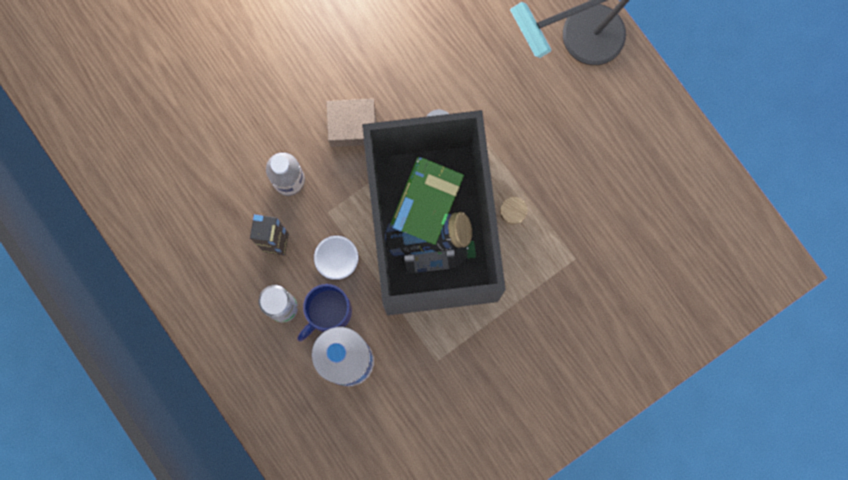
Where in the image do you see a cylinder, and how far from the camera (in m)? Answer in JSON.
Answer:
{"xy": [513, 210], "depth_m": 2.179}

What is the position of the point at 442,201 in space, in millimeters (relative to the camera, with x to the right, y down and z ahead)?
(30, -63, 1976)

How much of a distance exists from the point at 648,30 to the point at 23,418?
6.222 ft

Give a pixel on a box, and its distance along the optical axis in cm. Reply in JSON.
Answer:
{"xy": [269, 234], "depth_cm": 201.4}

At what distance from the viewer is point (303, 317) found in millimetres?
2175

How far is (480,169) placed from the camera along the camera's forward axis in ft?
6.733

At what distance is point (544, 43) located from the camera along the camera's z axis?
197.1 cm

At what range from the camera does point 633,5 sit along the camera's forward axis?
126.71 inches

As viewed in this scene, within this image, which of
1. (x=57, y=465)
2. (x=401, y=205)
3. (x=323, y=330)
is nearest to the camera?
(x=401, y=205)

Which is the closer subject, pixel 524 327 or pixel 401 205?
pixel 401 205

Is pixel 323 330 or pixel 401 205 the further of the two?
pixel 323 330

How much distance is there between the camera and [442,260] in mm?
2132

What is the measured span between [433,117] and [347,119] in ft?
0.748

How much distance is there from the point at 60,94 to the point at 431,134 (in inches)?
27.66

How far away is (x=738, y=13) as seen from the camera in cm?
321.5

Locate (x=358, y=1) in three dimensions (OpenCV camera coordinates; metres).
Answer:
(-0.122, -0.443, 2.258)

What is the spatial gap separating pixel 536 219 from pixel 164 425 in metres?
0.748

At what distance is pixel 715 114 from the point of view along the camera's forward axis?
125.04 inches

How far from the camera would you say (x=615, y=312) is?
85.63 inches
